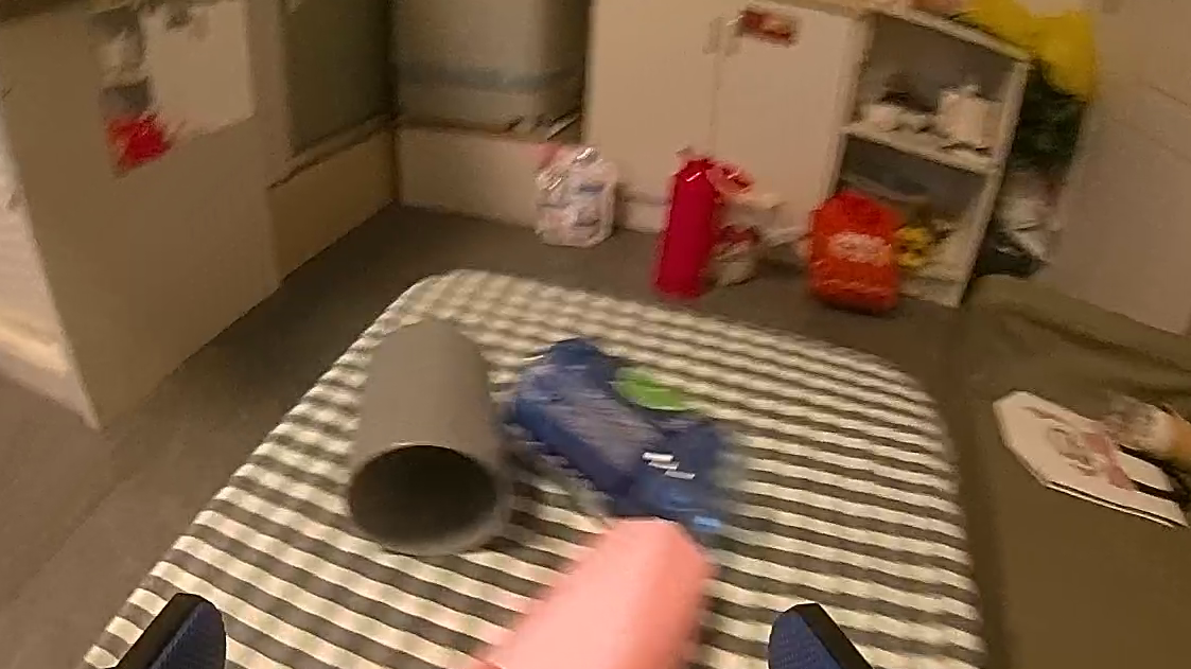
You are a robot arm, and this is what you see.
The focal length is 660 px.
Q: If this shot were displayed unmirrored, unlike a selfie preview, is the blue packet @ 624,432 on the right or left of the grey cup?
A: right
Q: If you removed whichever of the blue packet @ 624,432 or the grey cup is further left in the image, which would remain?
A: the blue packet
